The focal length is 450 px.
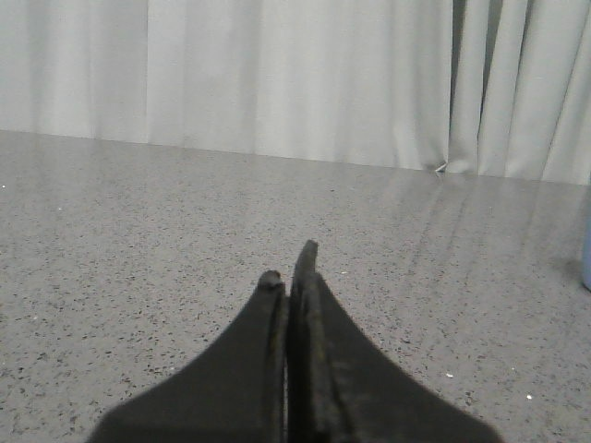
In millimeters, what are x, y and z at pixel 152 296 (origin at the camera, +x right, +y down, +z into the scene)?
(-101, 67, 319)

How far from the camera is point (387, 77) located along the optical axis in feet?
2.47

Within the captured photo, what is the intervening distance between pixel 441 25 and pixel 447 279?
486 millimetres

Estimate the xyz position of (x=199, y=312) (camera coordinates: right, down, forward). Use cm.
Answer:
(-6.5, 7.5, 30.5)

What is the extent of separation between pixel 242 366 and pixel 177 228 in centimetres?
38.6

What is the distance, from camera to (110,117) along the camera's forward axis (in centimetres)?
75.8

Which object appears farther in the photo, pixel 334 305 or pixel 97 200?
pixel 97 200

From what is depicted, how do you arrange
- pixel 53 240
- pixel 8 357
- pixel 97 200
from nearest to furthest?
pixel 8 357, pixel 53 240, pixel 97 200

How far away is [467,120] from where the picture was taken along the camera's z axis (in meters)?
0.78

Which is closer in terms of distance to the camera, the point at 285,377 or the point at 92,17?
the point at 285,377

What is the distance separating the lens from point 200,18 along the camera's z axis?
2.339 feet

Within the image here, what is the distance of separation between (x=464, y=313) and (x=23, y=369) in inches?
11.30

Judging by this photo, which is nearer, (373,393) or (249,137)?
(373,393)

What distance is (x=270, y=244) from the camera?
42.5 cm

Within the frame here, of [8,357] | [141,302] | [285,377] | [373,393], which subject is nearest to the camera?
[373,393]

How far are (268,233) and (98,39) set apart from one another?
48.1 cm

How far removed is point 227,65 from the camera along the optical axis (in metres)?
0.74

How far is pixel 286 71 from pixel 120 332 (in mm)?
559

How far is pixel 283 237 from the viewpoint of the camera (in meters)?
0.44

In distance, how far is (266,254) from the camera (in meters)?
0.41

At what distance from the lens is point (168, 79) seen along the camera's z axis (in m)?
0.74

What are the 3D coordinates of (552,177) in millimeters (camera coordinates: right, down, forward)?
(463, -42, 826)

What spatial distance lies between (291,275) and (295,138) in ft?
1.47
